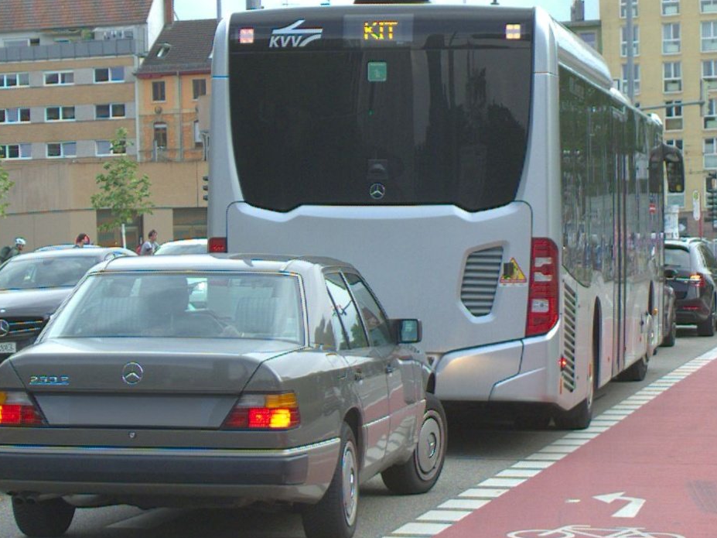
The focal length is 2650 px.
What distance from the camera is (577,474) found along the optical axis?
17.6 meters

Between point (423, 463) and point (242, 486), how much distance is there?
10.2ft

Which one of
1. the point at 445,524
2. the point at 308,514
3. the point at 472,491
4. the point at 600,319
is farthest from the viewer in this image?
the point at 600,319

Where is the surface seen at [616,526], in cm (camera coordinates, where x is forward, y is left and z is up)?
(1441, -139, -138)

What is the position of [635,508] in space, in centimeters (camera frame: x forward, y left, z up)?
(1542, -160, -138)

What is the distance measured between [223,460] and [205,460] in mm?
83

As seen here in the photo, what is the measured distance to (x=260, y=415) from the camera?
40.0 ft

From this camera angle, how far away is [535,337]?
60.5 ft

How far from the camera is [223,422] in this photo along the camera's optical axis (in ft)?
40.0

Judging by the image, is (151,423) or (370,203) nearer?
(151,423)

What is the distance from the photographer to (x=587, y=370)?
18723 mm

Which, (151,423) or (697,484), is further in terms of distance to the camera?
(697,484)

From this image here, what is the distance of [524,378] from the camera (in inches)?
726

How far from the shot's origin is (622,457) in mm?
18830

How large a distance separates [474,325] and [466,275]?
1.16 feet

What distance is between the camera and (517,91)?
1840 centimetres

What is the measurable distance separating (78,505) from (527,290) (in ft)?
19.2

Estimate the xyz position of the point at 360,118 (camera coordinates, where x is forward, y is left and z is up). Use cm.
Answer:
(1866, -1, 105)

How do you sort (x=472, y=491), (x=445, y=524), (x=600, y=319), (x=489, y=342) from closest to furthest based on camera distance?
(x=445, y=524) < (x=472, y=491) < (x=489, y=342) < (x=600, y=319)

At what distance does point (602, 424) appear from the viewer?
21315mm

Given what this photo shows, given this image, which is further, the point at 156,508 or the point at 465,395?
the point at 465,395

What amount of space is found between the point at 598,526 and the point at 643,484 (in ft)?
8.71

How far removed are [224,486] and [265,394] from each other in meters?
0.46
